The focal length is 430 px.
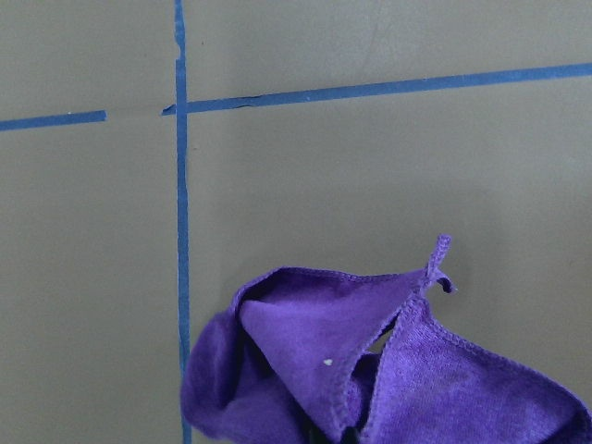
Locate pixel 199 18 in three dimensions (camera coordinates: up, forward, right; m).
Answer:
(0.183, 0.387, -0.089)

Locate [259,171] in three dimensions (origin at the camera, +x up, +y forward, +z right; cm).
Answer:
(4.2, 36.8, -3.2)

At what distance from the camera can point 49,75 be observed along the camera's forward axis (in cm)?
40.3

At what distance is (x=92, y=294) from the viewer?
1.247 feet

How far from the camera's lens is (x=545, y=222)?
13.18 inches

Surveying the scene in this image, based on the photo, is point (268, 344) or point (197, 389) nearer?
point (268, 344)

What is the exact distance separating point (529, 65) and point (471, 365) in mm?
242

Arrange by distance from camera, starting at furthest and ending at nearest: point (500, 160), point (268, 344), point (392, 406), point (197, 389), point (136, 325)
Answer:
point (136, 325)
point (500, 160)
point (197, 389)
point (268, 344)
point (392, 406)

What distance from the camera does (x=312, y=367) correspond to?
24.2 centimetres

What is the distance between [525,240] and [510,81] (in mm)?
128

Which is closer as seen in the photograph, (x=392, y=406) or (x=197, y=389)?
(x=392, y=406)

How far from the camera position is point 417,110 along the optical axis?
0.354 m

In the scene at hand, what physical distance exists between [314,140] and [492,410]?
237mm

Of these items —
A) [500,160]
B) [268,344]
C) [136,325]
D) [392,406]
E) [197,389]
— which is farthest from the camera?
[136,325]

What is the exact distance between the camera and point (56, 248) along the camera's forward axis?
388 millimetres

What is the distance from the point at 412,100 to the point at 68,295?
1.131 feet

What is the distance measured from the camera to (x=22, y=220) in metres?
0.395

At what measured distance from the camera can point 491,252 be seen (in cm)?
33.8

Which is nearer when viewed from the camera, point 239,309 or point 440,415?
point 440,415

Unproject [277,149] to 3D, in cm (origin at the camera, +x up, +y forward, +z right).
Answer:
(6.1, 36.8, -1.7)

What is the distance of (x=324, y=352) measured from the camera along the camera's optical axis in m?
0.251

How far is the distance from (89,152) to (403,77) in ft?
0.942

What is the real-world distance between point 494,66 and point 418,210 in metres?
0.133
